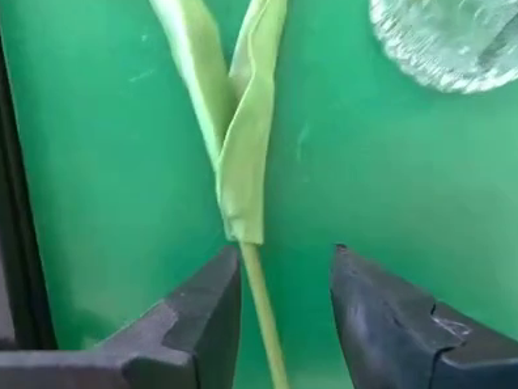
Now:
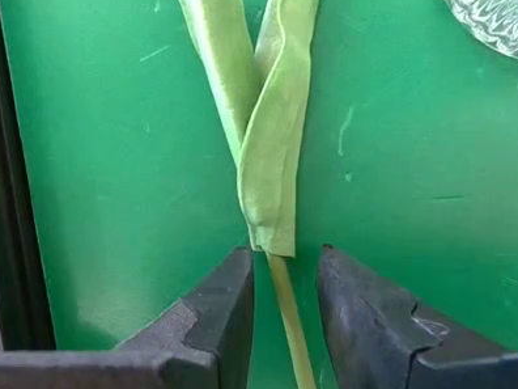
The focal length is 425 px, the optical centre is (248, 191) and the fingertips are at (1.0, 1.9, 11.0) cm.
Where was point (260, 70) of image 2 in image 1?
[235, 91]
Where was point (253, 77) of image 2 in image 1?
[227, 97]
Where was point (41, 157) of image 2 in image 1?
[40, 163]
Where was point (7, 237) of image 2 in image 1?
[13, 234]
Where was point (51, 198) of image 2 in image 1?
[49, 200]
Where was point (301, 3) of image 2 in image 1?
[268, 38]
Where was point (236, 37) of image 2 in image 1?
[215, 63]
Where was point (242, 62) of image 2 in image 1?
[219, 84]
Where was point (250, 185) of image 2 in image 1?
[227, 185]
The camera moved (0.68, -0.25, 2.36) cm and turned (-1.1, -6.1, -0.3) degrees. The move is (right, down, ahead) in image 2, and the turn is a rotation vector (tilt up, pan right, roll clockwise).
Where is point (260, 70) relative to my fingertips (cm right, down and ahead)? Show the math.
Match in image 1: (235, 91)
Lens distortion: small
With the camera's turn undone = (235, 91) rotated by (1.1, 6.1, 0.3) degrees = (281, 82)
Disparity in x = 281 − 260 = 21 px
Pixels from centre = 281 − 248 = 33 px
Depth = (focal length × move right − pixels from centre × move ahead) / disparity = (425 × 0.68 − 33 × 2.36) / 21 = (289 − 77.88) / 21 = 211.12 / 21 = 10.1 cm
Right of the camera = (x − centre x) × depth / focal length = (260 − 248) × 10.1 / 425 = 0.3 cm
Down from the camera = (y − centre y) × depth / focal length = (70 − 191) × 10.1 / 425 = -2.9 cm
Offset = (right, down, depth) − fingertips = (0.3, -2.9, 10.1) − (1.0, 1.9, 11.0) = (-0.7, -4.8, -0.9) cm
Would closing now pinch that exact spot? no
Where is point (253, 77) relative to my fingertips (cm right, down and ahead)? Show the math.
Match in image 1: (227, 97)
Lens distortion: small
With the camera's turn undone = (227, 97) rotated by (1.1, 6.1, 0.3) degrees = (273, 88)
Disparity in x = 273 − 253 = 20 px
Pixels from centre = 273 − 248 = 25 px
Depth = (focal length × move right − pixels from centre × move ahead) / disparity = (425 × 0.68 − 25 × 2.36) / 20 = (289 − 59) / 20 = 230 / 20 = 11.5 cm
Right of the camera = (x − centre x) × depth / focal length = (253 − 248) × 11.5 / 425 = 0.1 cm
Down from the camera = (y − centre y) × depth / focal length = (77 − 191) × 11.5 / 425 = -3.1 cm
Offset = (right, down, depth) − fingertips = (0.1, -3.1, 11.5) − (1.0, 1.9, 11.0) = (-0.9, -5.0, 0.5) cm
Would closing now pinch that exact spot? no
